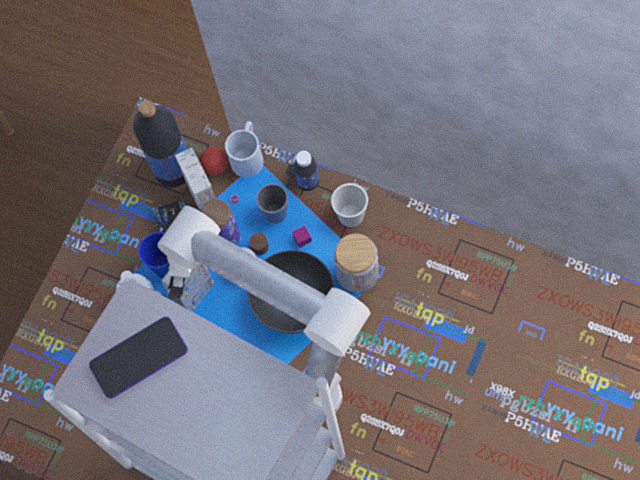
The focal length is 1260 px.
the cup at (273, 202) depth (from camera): 2.75 meters
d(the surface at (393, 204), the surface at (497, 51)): 0.40 meters
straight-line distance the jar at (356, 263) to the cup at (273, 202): 0.29 meters
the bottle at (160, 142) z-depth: 2.58 meters
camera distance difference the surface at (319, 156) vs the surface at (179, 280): 1.30 meters
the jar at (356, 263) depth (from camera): 2.56 meters
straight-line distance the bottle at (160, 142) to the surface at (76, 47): 1.42 meters
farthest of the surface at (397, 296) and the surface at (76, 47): the surface at (76, 47)
